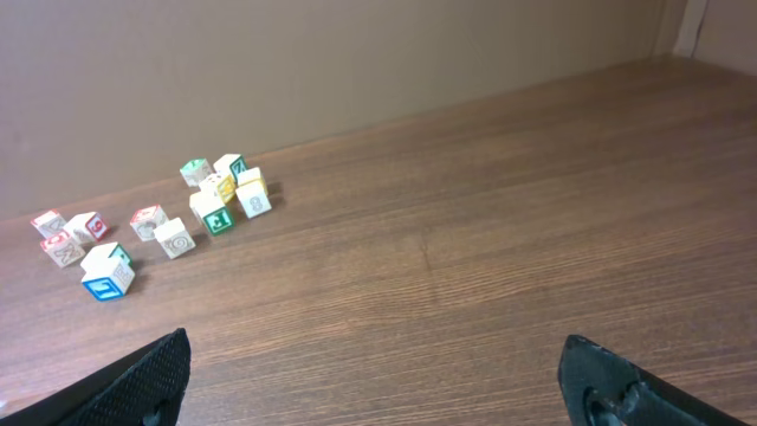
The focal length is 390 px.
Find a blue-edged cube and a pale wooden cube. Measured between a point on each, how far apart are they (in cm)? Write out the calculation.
Blue-edged cube: pixel (107, 282), depth ≈ 38.5 cm
Pale wooden cube: pixel (172, 236), depth ≈ 42.1 cm
Gap across the image ≈ 6.5 cm
Depth gap = 42.1 - 38.5 = 3.6 cm
Straight-line distance = √(gap across the image² + depth gap²) = √(6.5² + 3.6²) = 7.4 cm
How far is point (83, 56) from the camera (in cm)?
50.8
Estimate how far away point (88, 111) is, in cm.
54.9
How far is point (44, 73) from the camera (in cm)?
51.4
